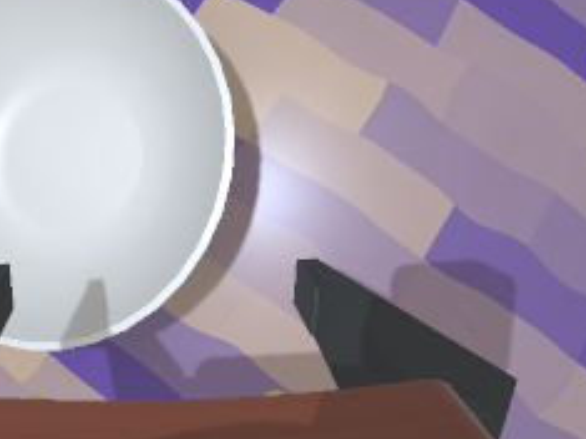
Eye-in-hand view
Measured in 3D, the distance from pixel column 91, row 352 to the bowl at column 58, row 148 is 9.0 cm.
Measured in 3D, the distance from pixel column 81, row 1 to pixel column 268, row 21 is 7.9 cm.
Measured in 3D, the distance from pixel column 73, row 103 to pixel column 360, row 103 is 12.2 cm.
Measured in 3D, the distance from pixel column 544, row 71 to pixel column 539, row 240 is 7.0 cm.
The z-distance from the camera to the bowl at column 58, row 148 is 23.1 cm.
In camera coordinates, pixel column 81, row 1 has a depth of 21.1 cm.
